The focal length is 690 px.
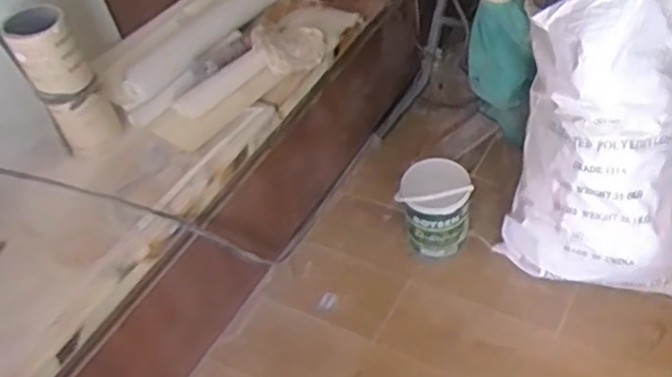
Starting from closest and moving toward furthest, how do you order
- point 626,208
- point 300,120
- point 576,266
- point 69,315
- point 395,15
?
point 69,315 → point 626,208 → point 576,266 → point 300,120 → point 395,15

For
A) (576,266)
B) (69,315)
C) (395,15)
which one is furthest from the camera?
(395,15)

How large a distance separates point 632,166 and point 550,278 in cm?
36.7

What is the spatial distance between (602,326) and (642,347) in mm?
103

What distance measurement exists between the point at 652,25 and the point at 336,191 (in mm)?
1034

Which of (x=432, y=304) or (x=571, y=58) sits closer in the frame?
(x=571, y=58)

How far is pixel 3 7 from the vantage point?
1428 mm

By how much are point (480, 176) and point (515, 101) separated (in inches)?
9.47

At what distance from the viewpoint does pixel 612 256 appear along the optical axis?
1.496 meters

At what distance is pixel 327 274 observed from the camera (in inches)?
71.08

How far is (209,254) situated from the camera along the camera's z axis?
1560 millimetres

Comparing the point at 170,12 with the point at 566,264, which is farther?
the point at 170,12

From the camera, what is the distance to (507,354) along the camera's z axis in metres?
1.567

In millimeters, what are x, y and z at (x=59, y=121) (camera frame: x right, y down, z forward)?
(-573, -141, 1562)

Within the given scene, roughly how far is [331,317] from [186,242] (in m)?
0.422

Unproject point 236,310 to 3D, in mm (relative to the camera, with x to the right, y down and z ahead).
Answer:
(-239, 300, 1744)

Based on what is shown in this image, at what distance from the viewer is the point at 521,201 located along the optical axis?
1647mm

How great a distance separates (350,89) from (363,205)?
1.057ft

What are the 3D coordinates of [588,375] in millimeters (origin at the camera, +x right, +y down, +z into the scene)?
(571, 427, 1501)

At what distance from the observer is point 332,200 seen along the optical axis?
202.7 centimetres

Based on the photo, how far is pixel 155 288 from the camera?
1.431 meters

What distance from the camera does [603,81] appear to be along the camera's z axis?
52.95 inches

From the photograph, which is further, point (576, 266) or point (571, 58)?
point (576, 266)
